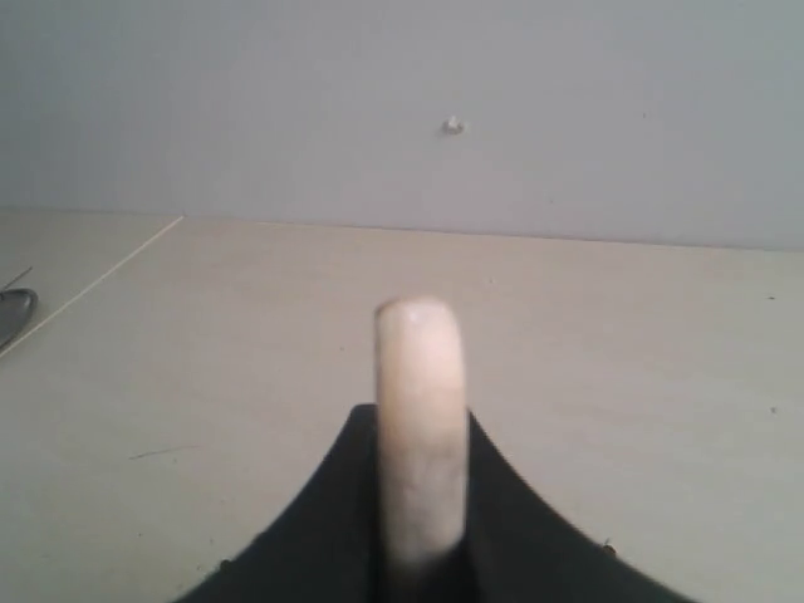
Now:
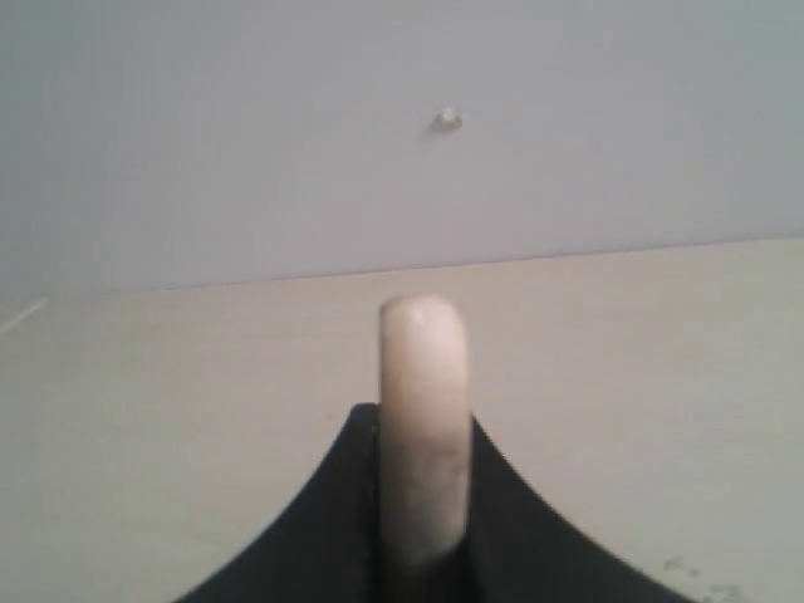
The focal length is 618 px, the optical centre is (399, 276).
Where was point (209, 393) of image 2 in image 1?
[275, 320]
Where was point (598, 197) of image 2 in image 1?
[574, 200]
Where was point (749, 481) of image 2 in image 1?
[568, 440]
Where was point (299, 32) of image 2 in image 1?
[349, 51]
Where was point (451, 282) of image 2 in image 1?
[459, 252]
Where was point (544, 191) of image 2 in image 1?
[533, 190]
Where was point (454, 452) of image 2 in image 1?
moved
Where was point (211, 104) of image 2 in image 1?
[290, 96]
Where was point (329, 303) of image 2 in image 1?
[370, 257]
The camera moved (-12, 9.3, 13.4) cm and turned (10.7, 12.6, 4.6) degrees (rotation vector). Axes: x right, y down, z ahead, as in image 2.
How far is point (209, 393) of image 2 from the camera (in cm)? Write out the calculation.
In image 1: (275, 320)
Lens distortion: small
Without the rotation = (275, 320) rotated by (-10.7, -12.6, -4.6) degrees = (127, 464)
Parallax in x = 127 - 209 = -82 px
Pixels from centre = 127 - 399 = -272 px
Depth = (focal length * move right - pixels from centre * move ahead) / parallax = (618 * (-12) - (-272) * 13.4) / (-82) = (-7416 - (-3644.8)) / (-82) = -3771.2 / (-82) = 46.0 cm
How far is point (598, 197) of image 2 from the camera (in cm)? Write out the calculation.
In image 1: (574, 200)
Lens distortion: small
Without the rotation = (574, 200) rotated by (-10.7, -12.6, -4.6) degrees = (431, 309)
Parallax in x = 431 - 598 = -167 px
Pixels from centre = 431 - 399 = 32 px
Depth = (focal length * move right - pixels from centre * move ahead) / parallax = (618 * (-12) - 32 * 13.4) / (-167) = (-7416 - 428.8) / (-167) = -7844.8 / (-167) = 47.0 cm
